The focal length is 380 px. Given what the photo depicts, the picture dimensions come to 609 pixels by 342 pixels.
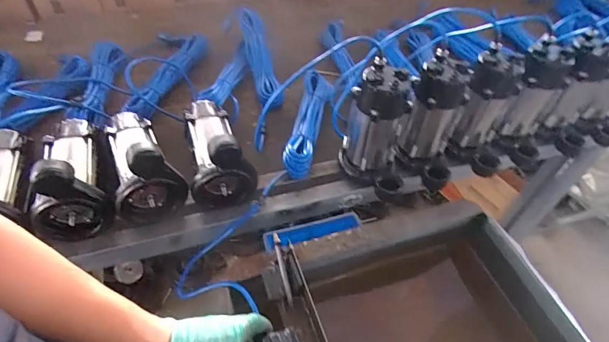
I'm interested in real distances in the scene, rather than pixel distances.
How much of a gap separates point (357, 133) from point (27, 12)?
3.342 ft

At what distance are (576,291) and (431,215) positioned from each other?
132.0cm

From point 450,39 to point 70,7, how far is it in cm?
113.4

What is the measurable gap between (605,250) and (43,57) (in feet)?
7.55

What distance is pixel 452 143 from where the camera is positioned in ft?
2.81

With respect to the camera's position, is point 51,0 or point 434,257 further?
point 51,0

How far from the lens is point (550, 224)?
1.47m

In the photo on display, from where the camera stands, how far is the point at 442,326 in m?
1.09

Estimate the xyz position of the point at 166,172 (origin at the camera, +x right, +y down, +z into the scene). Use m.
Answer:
(-0.234, 0.003, 0.634)

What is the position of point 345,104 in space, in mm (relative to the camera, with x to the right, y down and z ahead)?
(85, -139, 789)

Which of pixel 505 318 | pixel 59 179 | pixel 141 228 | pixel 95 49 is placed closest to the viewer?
pixel 59 179

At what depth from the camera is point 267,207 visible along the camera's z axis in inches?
29.47

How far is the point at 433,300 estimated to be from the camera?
3.638 ft

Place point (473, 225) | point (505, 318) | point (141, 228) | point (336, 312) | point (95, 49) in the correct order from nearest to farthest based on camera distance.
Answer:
point (141, 228), point (473, 225), point (95, 49), point (505, 318), point (336, 312)

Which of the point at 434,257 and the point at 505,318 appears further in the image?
the point at 505,318

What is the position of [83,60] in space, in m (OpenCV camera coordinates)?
(-0.542, -0.271, 0.922)

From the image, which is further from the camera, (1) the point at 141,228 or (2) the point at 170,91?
(2) the point at 170,91

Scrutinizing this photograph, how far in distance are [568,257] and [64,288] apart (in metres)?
1.91

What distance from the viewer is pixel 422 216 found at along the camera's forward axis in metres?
0.77

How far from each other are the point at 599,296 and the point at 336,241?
1.57 meters

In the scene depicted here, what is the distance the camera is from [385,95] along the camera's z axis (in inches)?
26.30

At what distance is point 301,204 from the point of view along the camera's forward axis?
0.76 m

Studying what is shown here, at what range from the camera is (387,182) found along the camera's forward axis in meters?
0.76
